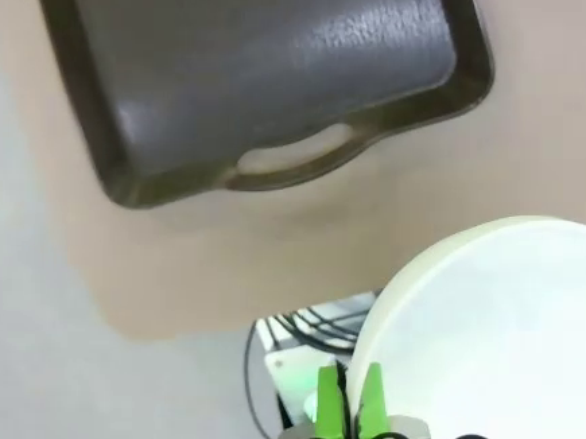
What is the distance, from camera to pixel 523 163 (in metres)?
0.341

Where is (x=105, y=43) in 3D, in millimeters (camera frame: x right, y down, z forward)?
(-128, -118, 301)

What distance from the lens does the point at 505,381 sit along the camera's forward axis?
0.160 meters

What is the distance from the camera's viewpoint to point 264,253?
0.360m

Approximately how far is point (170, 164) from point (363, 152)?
133mm

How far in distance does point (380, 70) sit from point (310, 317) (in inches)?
9.87

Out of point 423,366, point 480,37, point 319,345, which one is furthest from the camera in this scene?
point 319,345

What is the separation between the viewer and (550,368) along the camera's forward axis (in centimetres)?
15.6

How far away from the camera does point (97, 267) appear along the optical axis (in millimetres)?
365

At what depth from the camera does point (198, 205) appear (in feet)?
1.142

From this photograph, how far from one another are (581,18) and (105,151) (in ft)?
1.195

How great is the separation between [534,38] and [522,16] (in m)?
0.019

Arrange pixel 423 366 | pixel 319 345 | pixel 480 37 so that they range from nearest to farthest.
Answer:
pixel 423 366 < pixel 480 37 < pixel 319 345

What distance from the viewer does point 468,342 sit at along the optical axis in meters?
0.156

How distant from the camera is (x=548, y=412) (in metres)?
0.156

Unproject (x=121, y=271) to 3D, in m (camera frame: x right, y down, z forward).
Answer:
(-0.134, 0.041, 0.365)

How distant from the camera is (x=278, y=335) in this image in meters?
0.478

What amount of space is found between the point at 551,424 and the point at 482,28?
0.789 feet

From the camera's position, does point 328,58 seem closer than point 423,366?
No

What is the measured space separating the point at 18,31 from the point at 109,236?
175 millimetres

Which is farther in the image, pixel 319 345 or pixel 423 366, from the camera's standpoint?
pixel 319 345

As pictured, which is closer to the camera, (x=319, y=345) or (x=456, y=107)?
(x=456, y=107)

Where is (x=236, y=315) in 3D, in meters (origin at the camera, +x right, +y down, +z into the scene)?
(-0.045, 0.075, 0.377)
